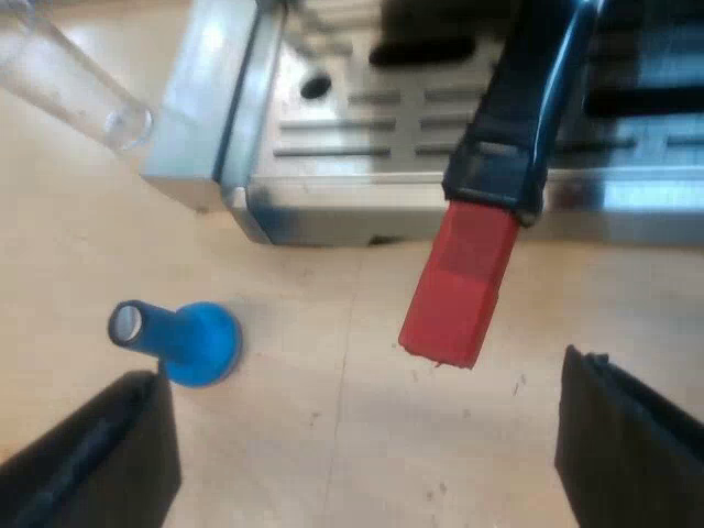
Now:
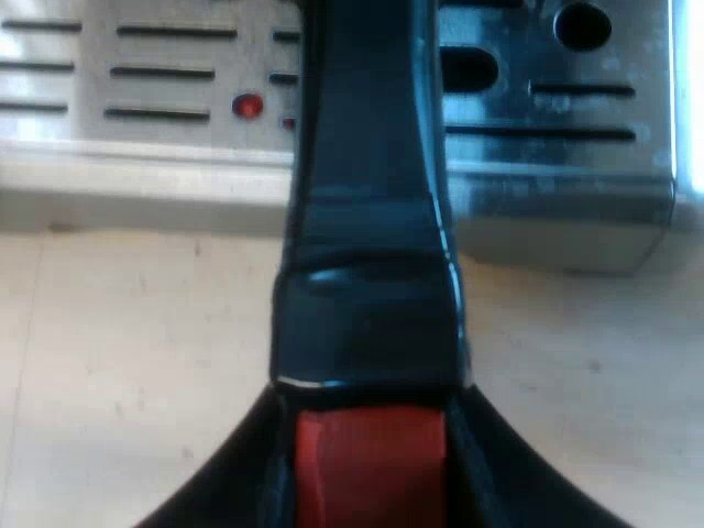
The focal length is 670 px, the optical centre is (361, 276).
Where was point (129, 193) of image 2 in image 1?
[430, 207]
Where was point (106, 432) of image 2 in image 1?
[405, 392]
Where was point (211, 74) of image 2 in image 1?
hidden
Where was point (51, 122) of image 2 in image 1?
[379, 162]
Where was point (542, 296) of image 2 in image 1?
out of view
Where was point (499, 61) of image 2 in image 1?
out of view
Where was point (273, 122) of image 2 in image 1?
hidden
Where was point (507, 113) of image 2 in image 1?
out of view
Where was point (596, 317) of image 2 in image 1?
out of view
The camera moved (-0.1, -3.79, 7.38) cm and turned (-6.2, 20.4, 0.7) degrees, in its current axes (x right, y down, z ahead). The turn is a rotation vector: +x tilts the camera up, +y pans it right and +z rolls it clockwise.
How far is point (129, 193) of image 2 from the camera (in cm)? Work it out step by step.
Match in image 1: (430, 207)
Lens distortion: small
With the camera's turn undone = (430, 207) rotated by (6.2, -20.4, -0.7) degrees = (185, 129)
Disparity in y = 129 - 193 = -64 px
Pixels from centre = 129 - 276 = -147 px
Depth = (focal length × move down - pixels from centre × move ahead) / disparity = (670 × (-3.79) - (-147) × 7.38) / (-64) = (-2539.3 - (-1084.86)) / (-64) = -1454.44 / (-64) = 22.7 cm
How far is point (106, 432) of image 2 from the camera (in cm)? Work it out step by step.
Match in image 1: (405, 392)
Lens distortion: small
With the camera's turn undone = (405, 392) rotated by (6.2, -20.4, -0.7) degrees = (163, 322)
Disparity in y = 322 - 432 = -110 px
Pixels from centre = 322 - 276 = 46 px
Depth = (focal length × move down - pixels from centre × move ahead) / disparity = (670 × (-3.79) - 46 × 7.38) / (-110) = (-2539.3 - 339.48) / (-110) = -2878.78 / (-110) = 26.2 cm
